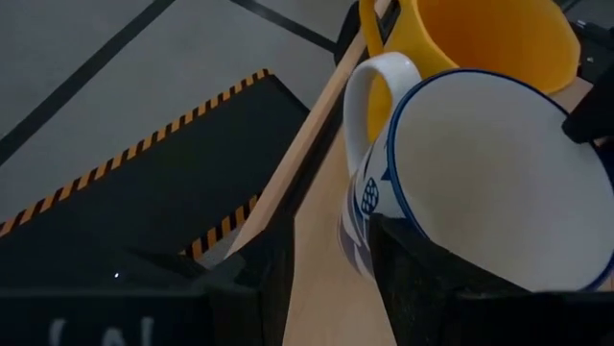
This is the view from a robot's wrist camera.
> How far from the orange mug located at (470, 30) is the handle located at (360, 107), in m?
0.095 meters
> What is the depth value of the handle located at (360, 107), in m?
0.155 meters
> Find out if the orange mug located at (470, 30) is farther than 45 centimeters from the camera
no
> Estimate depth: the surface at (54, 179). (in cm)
111.8 centimeters
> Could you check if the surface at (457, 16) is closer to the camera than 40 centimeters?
yes
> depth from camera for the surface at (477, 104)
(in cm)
11.7 centimeters
